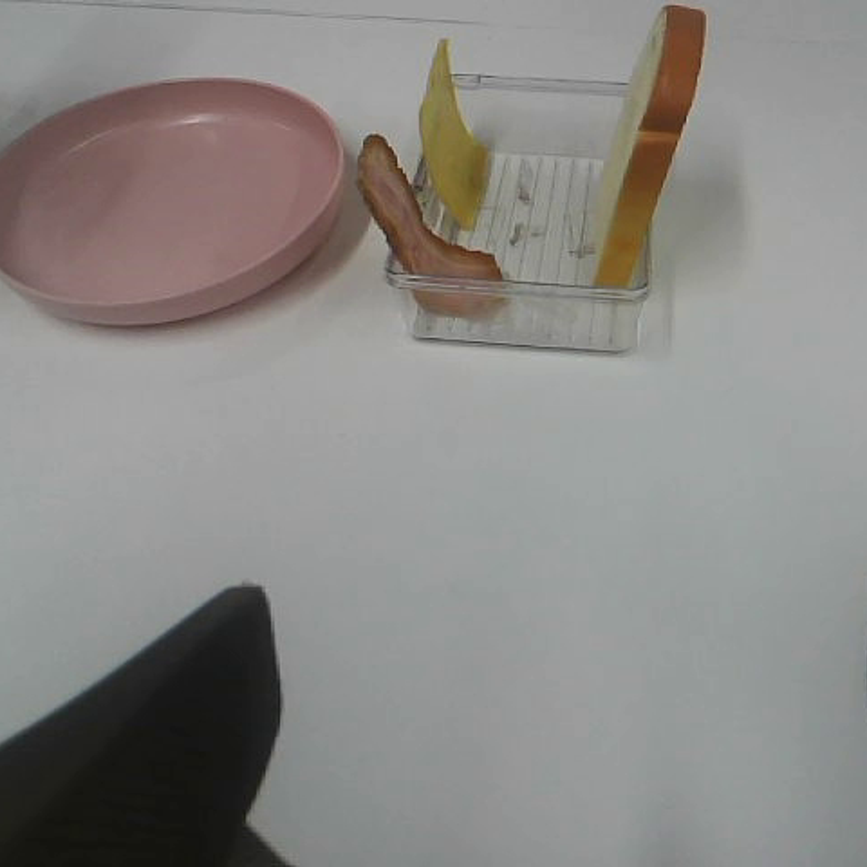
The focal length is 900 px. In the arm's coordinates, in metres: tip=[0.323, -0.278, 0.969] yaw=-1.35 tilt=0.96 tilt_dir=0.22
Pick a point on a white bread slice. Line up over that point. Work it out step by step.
White bread slice: at (661, 89)
Going straight down, the gripper lands: below the picture
Offset right in the picture ≈ 0.053 m
Offset up in the picture ≈ 0.311 m
Picture right, in the arm's axes = (cos(yaw), sin(yaw)) = (cos(-1.35), sin(-1.35)) = (0.219, -0.976)
Picture up, in the arm's axes = (-sin(yaw), cos(yaw)) = (0.976, 0.219)
Move = offset right × picture right + offset up × picture up = 0.053 × (0.219, -0.976) + 0.311 × (0.976, 0.219) = (0.315, 0.016) m
Target = tip + move = (0.323, -0.278) + (0.315, 0.016) = (0.638, -0.262) m
Length of the move = √(0.315² + 0.016²) = 0.315 m
Lined up to begin with (within 0.02 m)? 0.315 ≥ 0.02, so no
